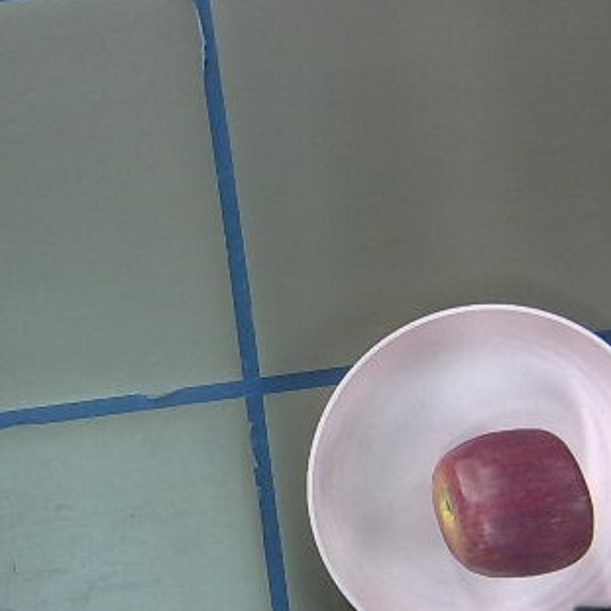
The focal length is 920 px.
Which sits closer to the camera, the dark red apple or the wide pale pink plate, in this frame?
Options: the wide pale pink plate | the dark red apple
the dark red apple
What's the dark red apple's width?
Options: 1 inch | 5 inches | 2 inches | 3 inches
3 inches
Between the wide pale pink plate at (468, 374) and the dark red apple at (511, 501), what's the distance?
Options: 2 inches | 4 inches
4 inches
